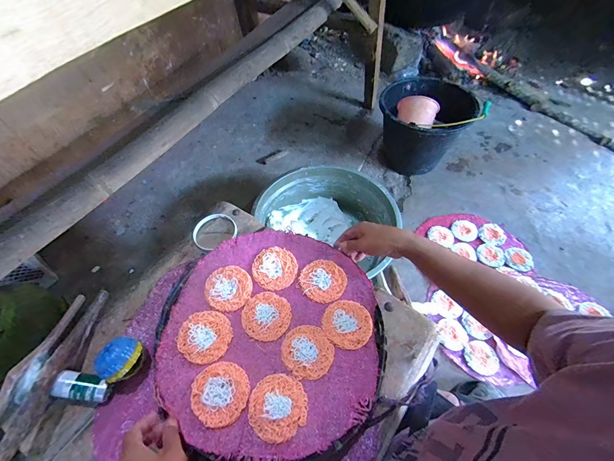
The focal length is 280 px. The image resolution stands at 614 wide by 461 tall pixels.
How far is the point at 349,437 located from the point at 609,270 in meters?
1.028

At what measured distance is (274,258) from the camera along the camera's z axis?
0.529 metres

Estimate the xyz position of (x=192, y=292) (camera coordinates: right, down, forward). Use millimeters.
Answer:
(-198, 107, 492)

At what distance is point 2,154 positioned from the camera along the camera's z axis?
85.7 cm

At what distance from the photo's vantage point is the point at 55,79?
0.883m

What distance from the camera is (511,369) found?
0.721 m

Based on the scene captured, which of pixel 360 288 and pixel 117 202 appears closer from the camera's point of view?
pixel 360 288

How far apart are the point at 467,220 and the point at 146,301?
3.230ft

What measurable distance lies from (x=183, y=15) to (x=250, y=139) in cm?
53.6

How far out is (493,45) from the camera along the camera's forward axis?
1.495 m

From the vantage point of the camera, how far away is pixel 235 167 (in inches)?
47.10

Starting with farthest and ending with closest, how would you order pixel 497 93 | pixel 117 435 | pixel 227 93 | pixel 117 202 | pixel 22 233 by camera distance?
pixel 497 93 > pixel 117 202 > pixel 227 93 > pixel 22 233 > pixel 117 435

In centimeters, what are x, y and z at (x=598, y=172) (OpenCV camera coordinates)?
(113.5, -22.7, 110.6)

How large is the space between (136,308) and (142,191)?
778 millimetres

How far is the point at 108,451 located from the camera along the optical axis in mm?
397

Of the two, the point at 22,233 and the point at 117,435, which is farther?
the point at 22,233

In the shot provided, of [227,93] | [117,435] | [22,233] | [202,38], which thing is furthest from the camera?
[202,38]

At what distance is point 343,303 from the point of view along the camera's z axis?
0.492 m

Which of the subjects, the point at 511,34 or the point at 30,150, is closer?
the point at 30,150

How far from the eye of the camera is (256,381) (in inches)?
16.58

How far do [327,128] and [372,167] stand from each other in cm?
29.9

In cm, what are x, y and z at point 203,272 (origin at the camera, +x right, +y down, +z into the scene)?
(-18.5, 7.5, 50.9)

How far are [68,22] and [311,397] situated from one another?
1.880ft
